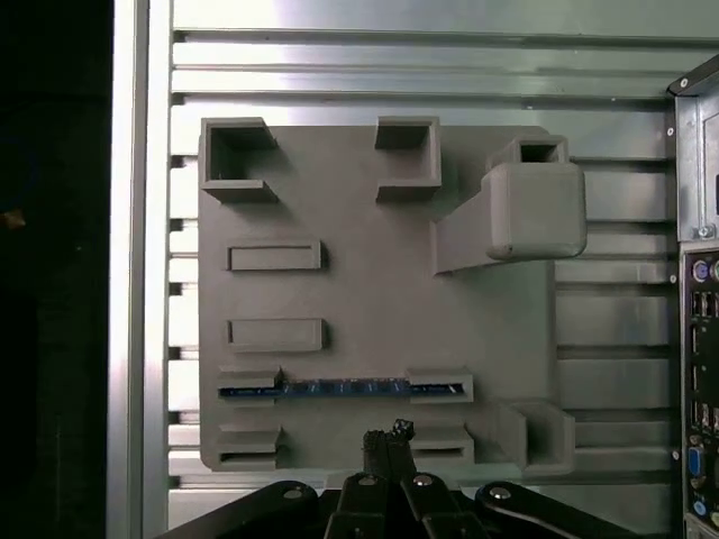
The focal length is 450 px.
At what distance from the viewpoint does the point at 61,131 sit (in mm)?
1049

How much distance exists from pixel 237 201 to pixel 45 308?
1.02 meters

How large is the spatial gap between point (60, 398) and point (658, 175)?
3.966ft

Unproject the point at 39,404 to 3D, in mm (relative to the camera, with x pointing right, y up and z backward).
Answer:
(-741, -301, -1025)

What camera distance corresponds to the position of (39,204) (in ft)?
3.42

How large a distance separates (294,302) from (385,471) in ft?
0.49

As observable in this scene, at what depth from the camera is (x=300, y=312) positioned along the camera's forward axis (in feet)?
0.88

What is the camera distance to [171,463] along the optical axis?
271mm

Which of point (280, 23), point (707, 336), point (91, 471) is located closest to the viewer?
point (707, 336)

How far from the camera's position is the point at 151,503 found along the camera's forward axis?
27.0 centimetres

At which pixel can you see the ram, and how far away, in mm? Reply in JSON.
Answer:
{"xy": [337, 390], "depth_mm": 249}

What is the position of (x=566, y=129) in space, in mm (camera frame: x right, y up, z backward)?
(133, 93, -282)

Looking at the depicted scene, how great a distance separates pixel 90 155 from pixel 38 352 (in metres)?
0.48

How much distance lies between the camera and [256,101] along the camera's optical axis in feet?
0.91

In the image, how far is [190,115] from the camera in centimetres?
27.7

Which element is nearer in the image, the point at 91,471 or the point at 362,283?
the point at 362,283

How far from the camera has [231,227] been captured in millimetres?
269

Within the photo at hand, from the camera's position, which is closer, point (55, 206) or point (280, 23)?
point (280, 23)
